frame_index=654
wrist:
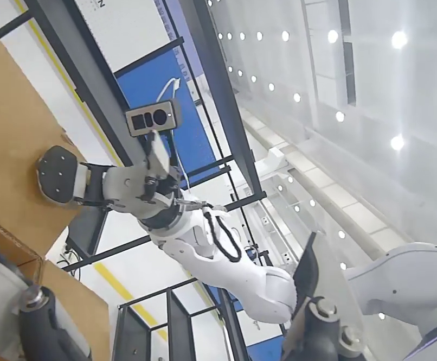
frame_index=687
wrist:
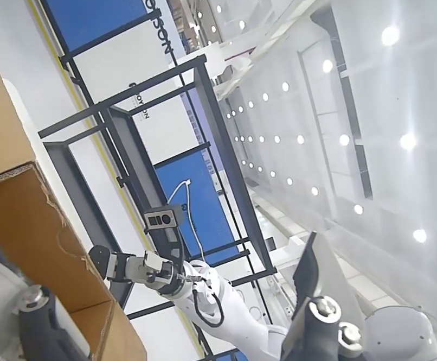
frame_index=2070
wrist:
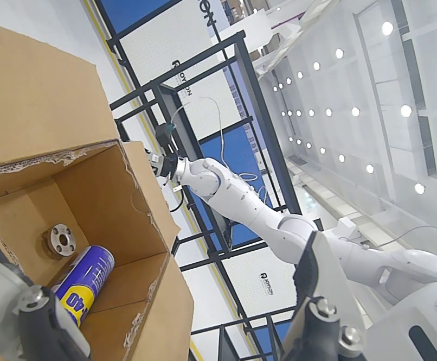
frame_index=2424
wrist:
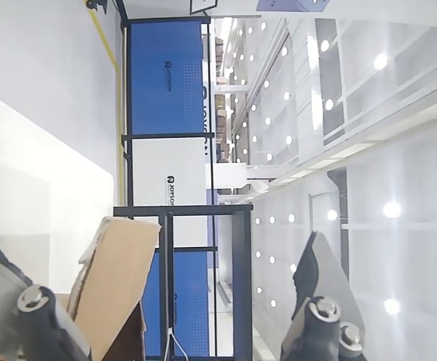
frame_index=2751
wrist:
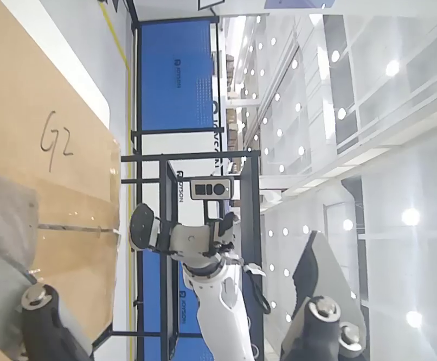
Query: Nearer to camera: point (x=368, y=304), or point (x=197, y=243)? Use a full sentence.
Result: Of the two, point (x=368, y=304) and point (x=197, y=243), the one nearest the camera is point (x=197, y=243).
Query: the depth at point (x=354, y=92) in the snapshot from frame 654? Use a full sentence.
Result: Point (x=354, y=92) in the snapshot from frame 654 is at a depth of 5.01 metres.
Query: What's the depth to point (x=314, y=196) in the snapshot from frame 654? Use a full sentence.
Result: The camera is separated from point (x=314, y=196) in the snapshot from frame 654 by 5.63 metres.
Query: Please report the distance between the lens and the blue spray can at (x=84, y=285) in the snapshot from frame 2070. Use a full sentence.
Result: By my estimate, the blue spray can at (x=84, y=285) in the snapshot from frame 2070 is 0.34 metres from the camera.
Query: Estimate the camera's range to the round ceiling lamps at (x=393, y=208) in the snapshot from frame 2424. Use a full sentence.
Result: Looking through the camera, the round ceiling lamps at (x=393, y=208) in the snapshot from frame 2424 is about 4.49 metres away.
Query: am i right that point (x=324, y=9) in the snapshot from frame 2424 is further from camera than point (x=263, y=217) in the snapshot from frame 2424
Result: no
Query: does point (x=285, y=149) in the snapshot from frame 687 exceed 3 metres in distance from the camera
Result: yes
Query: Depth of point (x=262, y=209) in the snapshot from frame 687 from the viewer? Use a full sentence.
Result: By my estimate, point (x=262, y=209) in the snapshot from frame 687 is 6.75 metres from the camera.
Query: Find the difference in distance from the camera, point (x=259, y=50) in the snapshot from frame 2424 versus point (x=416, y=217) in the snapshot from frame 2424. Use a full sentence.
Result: Seen from the camera, point (x=259, y=50) in the snapshot from frame 2424 lies further off than point (x=416, y=217) in the snapshot from frame 2424 by about 1.01 metres.
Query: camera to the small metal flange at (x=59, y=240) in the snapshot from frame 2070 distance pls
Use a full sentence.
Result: The z-distance from the camera to the small metal flange at (x=59, y=240) in the snapshot from frame 2070 is 0.40 metres.
